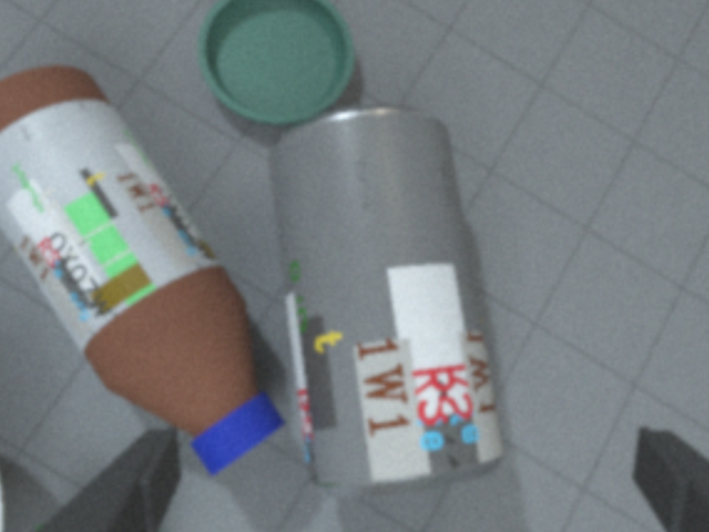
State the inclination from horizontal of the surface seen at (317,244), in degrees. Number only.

42

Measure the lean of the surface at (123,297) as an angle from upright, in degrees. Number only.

81

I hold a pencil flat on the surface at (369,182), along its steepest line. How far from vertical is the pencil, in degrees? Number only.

84

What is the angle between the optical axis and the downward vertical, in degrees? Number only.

13

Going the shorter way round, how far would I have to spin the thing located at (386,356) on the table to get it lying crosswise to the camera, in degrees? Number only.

82

